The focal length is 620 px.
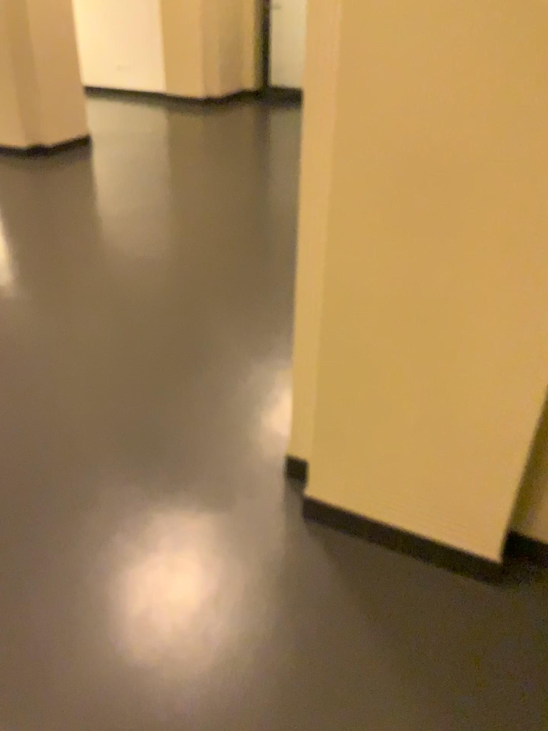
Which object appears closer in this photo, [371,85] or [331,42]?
[371,85]

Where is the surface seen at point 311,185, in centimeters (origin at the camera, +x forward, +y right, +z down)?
(150, 9, -41)

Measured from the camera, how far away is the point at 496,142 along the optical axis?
1.13m

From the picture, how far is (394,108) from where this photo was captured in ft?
3.90

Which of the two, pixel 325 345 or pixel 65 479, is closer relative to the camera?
pixel 325 345

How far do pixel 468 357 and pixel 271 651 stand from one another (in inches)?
33.0

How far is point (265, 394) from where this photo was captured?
2.42 meters

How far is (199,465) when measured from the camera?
2.06 meters

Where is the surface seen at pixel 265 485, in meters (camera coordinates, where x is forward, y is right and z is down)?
(1.99, -0.02, 0.41)

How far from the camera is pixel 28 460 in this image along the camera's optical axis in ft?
6.77

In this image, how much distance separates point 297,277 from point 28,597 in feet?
3.55

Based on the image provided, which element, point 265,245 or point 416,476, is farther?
point 265,245

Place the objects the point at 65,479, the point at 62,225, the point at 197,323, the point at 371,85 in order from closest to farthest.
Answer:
the point at 371,85, the point at 65,479, the point at 197,323, the point at 62,225

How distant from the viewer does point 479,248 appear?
124 cm

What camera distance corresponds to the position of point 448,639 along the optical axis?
1.53 meters

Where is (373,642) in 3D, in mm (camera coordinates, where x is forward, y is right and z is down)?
(1521, 247, 697)

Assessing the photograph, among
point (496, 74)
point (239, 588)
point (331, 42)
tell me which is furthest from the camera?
point (239, 588)

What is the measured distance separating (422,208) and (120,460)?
132 centimetres

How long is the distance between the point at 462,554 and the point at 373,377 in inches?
21.5

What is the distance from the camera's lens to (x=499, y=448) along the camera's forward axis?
4.68ft

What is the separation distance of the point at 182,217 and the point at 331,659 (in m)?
3.28

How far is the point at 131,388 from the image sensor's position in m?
2.43

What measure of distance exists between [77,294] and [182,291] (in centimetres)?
53
